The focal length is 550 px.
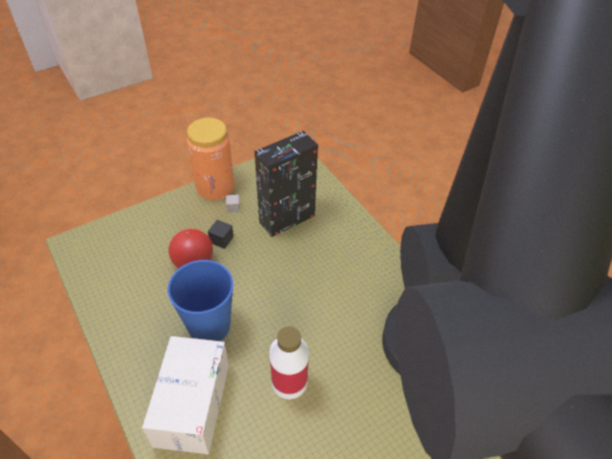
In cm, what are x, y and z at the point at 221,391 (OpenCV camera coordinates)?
(-11.5, 22.1, 74.7)

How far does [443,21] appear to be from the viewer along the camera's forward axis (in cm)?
246.5

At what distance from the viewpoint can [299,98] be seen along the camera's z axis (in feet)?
8.18

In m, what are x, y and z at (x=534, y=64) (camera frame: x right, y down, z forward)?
(0.137, -0.099, 0.329)

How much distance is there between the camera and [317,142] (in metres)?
2.29

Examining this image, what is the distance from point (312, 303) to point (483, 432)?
0.57 metres

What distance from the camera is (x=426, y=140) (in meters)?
2.31

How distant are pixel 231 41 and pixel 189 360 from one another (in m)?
2.38

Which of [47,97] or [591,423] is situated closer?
[591,423]

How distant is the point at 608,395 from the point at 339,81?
2.42 m

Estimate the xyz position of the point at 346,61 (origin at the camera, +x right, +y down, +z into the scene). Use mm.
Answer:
(200, -826, 2698)

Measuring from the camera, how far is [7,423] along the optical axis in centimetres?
149.4

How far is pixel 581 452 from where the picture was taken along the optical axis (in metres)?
0.29

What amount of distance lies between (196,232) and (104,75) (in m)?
1.85

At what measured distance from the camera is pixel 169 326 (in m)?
0.82

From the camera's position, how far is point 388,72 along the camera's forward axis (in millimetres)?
2644

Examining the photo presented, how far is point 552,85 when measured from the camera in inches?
12.46

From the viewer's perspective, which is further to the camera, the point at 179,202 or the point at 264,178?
the point at 179,202

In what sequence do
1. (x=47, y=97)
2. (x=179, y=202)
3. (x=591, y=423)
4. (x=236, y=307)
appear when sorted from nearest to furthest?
1. (x=591, y=423)
2. (x=236, y=307)
3. (x=179, y=202)
4. (x=47, y=97)

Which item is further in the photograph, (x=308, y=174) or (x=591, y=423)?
(x=308, y=174)

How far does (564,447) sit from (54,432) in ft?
4.94

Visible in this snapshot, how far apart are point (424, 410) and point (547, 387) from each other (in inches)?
3.12

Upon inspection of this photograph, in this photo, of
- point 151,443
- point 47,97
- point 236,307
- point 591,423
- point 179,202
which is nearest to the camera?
point 591,423
